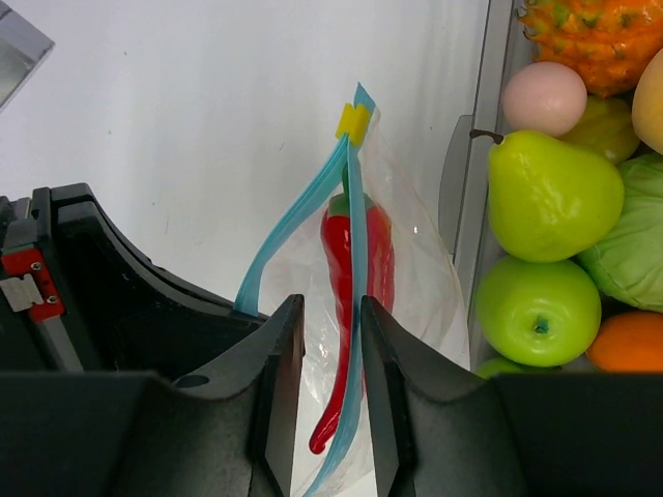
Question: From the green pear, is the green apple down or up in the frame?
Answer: down

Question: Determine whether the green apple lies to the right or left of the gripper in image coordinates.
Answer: right

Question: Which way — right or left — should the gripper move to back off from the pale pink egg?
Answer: left

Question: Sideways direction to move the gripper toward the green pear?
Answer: right

